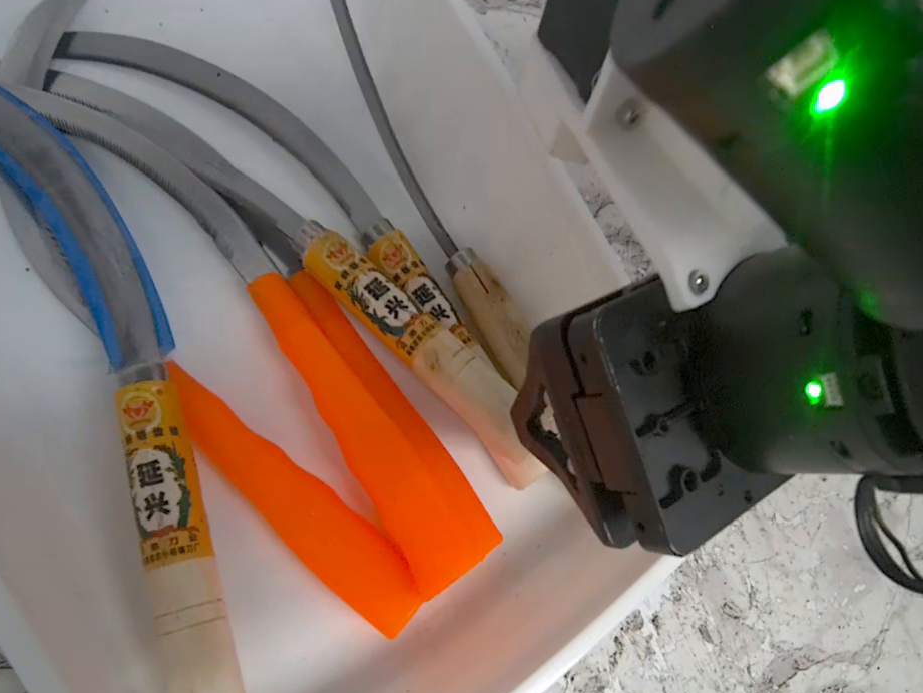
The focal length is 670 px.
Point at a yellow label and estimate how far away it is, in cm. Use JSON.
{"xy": [164, 485], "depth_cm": 24.3}
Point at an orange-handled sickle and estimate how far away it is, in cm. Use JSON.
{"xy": [318, 527], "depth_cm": 26.8}
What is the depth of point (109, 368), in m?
0.268
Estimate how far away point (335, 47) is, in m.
0.352
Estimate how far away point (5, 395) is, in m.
0.254
